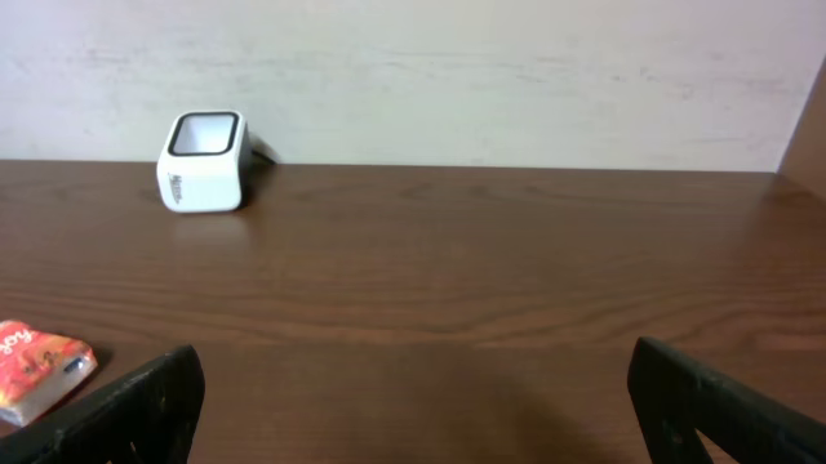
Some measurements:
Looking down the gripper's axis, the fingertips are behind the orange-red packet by 5 inches.
